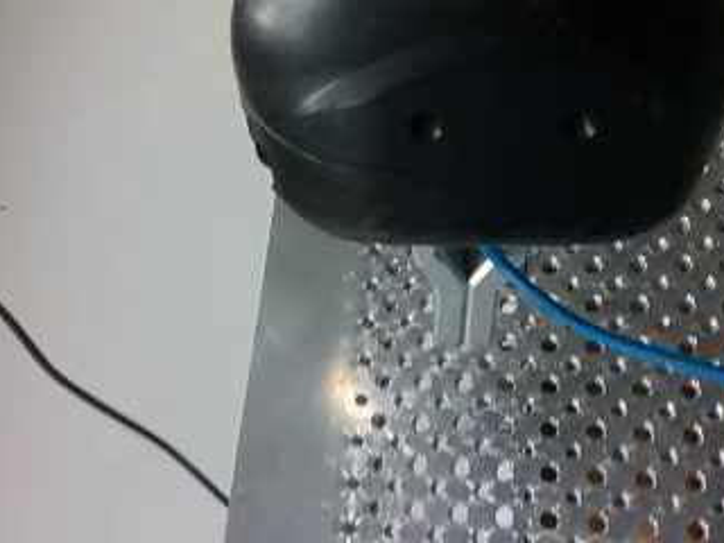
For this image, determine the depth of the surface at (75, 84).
About 18.5in

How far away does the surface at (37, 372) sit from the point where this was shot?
About 15.8in

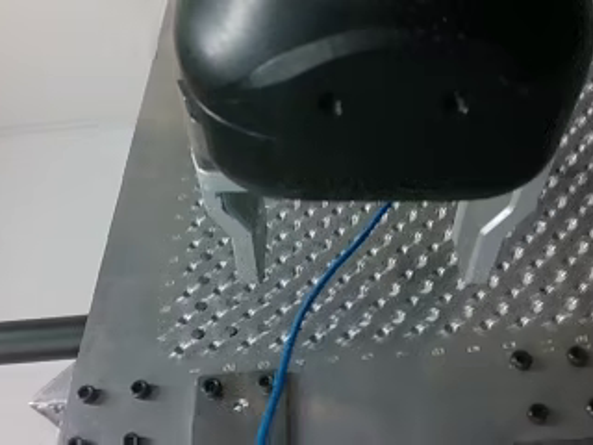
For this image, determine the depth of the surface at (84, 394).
About 12.8in

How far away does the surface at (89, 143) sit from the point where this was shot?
About 63.0in

